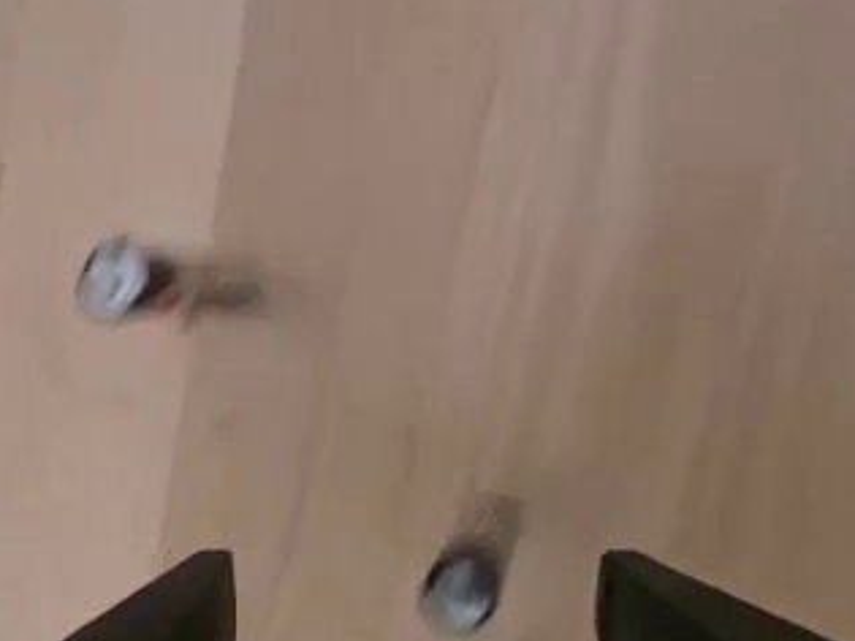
Estimate the physical length of the black-and-copper battery located at <468, 571> from the picture. Reply in plain English. Answer: 2.7 cm, roughly.
Could you tell me the width of the black-and-copper battery located at <468, 571>? Reply in plain English. Answer: About 1.1 cm across.
Guess how far the black-and-copper battery located at <468, 571> is from the lens. Reply in plain English. Answer: About 15.7 cm from the camera.
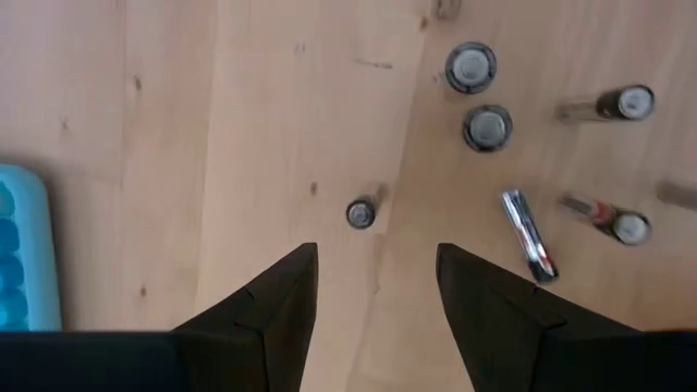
Could you tell me the width of the small battery located at <471, 63>? Reply in plain English. Answer: About 1.4 cm across.
Guess how far the black-and-copper battery located at <623, 223> is from the lens. Reply in plain English. Answer: About 10.2 cm from the camera.
